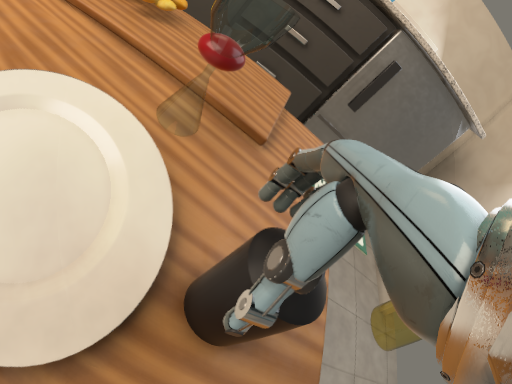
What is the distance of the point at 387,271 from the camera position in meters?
0.066

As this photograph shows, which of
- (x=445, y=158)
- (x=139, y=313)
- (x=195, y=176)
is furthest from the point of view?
(x=445, y=158)

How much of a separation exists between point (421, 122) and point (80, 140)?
2133 millimetres

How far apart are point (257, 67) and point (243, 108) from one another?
46.2 cm

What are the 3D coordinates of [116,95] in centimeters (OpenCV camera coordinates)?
(-26.2, -18.1, 40.4)

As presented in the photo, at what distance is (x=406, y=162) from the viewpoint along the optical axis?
1889mm

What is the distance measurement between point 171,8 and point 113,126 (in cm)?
58.5

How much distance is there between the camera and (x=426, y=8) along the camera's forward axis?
1602 mm

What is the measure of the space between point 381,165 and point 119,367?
0.910ft

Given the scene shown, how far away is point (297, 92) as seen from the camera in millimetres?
1767

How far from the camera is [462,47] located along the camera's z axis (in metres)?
1.678

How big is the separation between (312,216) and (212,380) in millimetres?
252

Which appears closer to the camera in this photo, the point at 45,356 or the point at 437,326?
the point at 437,326

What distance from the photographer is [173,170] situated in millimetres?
395

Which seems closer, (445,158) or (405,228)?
(405,228)

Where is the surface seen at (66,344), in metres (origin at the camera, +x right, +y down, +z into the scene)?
(-0.166, 0.134, 0.150)

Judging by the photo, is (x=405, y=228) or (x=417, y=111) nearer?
(x=405, y=228)

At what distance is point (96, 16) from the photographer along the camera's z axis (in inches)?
19.30

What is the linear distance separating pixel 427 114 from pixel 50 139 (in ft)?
7.174

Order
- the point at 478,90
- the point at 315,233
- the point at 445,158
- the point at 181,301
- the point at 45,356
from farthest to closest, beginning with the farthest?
the point at 445,158, the point at 478,90, the point at 181,301, the point at 45,356, the point at 315,233

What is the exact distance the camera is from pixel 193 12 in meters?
1.622

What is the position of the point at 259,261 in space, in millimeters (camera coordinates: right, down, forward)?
(3, 57, 202)

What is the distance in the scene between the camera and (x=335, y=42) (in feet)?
5.018
